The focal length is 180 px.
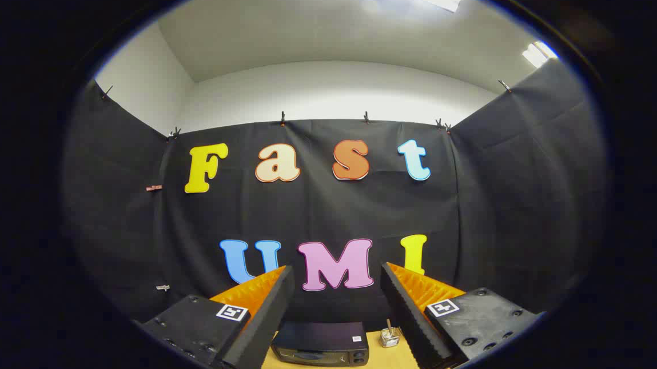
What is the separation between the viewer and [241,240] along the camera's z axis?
0.80 m

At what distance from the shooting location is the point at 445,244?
0.84 m

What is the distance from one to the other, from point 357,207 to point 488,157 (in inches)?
33.91

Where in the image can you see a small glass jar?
(389,336)

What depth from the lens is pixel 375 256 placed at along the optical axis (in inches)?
31.92

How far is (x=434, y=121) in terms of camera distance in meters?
1.11

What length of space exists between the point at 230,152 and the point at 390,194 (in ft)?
2.94

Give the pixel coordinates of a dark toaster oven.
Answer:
(320, 344)

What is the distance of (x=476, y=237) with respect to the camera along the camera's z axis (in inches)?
30.50

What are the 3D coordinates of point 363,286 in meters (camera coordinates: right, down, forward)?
(0.168, 0.579, 0.762)

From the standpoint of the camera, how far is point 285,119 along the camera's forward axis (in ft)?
3.43

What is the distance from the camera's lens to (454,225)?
0.87m

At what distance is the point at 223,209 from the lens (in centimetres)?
82.9

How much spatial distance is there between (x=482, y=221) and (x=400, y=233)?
0.54m

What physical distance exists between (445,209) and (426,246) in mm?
265

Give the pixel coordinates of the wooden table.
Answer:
(377,365)

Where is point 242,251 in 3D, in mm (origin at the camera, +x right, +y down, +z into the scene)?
(-429, 379, 788)

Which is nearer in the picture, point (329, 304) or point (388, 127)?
point (329, 304)
